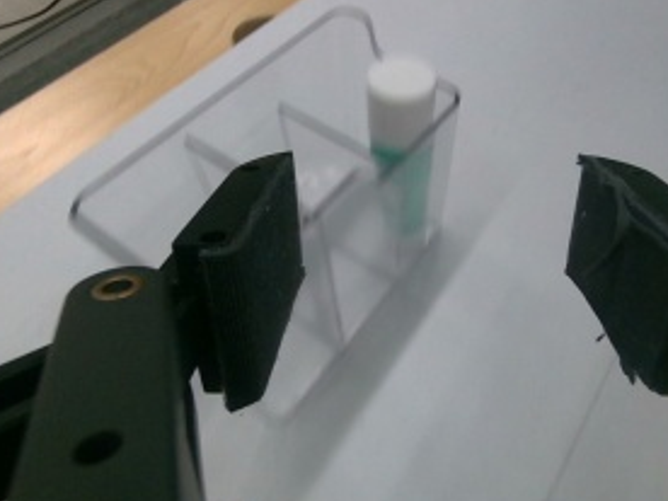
Pixel (x=42, y=10) sits 159.1 cm from the camera.
The scene depth at pixel (x=221, y=144) is 19.5 cm.
Pixel (x=296, y=141) has a depth from the camera of 21.7 cm.
